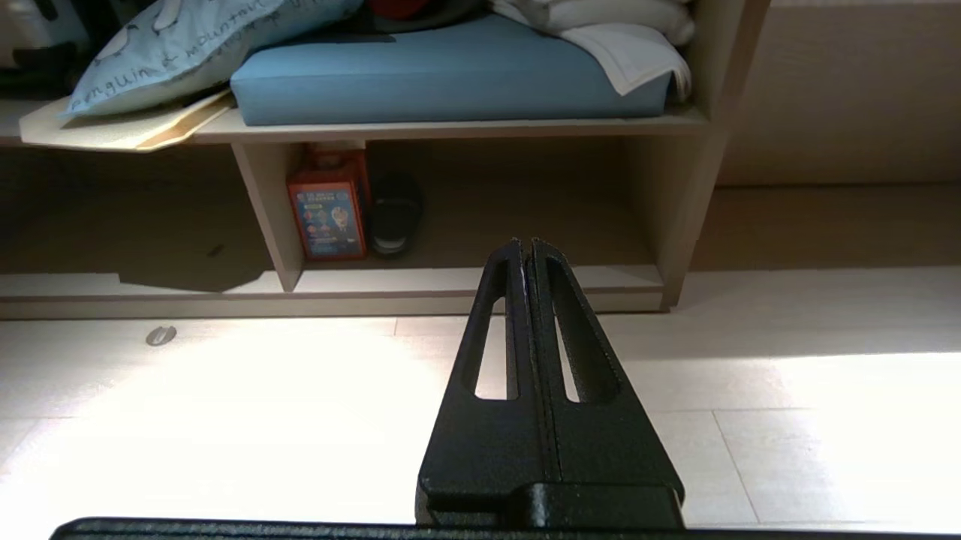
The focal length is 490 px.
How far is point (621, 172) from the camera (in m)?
1.343
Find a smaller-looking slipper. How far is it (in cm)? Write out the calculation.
Pixel: (399, 197)
Opposite edges: (371, 213), (420, 217)
Span in the image = √((420 − 371)² + (217 − 213)²) = 49 px
True span ≈ 11.4 cm
Depth = focal length × true span ÷ span in the image = 490 × 11.4 ÷ 49 = 114.0 cm
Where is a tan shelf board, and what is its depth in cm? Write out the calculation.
Pixel: (682, 121)
Opposite edges: (204, 126), (705, 118)
Span in the image = √((705 − 204)² + (126 − 118)²) = 501 px
True span ≈ 84.3 cm
Depth = focal length × true span ÷ span in the image = 490 × 84.3 ÷ 501 = 82.4 cm
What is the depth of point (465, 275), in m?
1.056
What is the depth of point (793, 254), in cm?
120.0
